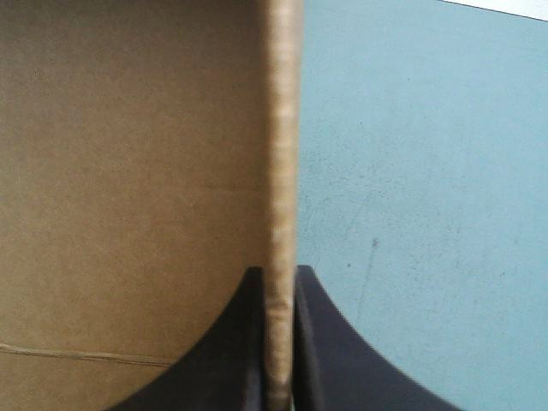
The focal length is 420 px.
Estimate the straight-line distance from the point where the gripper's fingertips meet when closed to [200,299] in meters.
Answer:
0.066

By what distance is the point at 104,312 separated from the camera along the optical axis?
179mm

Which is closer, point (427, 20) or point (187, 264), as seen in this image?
point (187, 264)

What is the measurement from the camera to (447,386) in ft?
1.301

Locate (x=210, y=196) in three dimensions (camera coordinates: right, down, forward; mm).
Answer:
(-26, 4, 172)

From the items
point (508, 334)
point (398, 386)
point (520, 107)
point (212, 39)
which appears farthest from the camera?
point (520, 107)

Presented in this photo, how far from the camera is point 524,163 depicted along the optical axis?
48.2 cm

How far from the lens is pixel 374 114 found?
1.655 ft

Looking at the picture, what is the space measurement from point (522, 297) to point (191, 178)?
0.398 m

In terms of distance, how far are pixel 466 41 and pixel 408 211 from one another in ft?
0.813

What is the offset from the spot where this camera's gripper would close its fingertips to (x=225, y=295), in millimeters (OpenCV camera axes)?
(-21, 14, 56)

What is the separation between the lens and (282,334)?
0.097 meters

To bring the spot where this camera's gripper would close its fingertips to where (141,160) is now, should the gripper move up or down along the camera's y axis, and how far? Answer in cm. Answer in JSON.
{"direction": "up", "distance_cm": 4.2}

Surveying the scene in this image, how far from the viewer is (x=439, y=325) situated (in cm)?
41.6

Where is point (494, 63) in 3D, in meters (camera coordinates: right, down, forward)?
(0.275, -0.152, 0.530)

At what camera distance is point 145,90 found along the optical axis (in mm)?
169

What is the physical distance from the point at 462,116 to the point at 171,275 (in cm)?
43.8

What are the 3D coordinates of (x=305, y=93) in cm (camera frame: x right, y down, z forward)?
(3.9, -11.2, 51.3)

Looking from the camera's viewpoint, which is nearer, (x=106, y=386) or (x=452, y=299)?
(x=106, y=386)

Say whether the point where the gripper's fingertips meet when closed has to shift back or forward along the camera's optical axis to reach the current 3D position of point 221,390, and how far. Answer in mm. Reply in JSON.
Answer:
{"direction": "back", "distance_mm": 58}

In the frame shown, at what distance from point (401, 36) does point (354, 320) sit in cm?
35.9

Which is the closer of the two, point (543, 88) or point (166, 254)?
point (166, 254)

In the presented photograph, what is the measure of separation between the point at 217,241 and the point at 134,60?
0.260 feet

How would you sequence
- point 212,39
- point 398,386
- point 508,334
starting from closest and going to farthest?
point 398,386
point 212,39
point 508,334

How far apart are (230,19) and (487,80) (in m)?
0.455

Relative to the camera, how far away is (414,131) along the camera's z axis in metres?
0.496

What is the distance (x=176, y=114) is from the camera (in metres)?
0.169
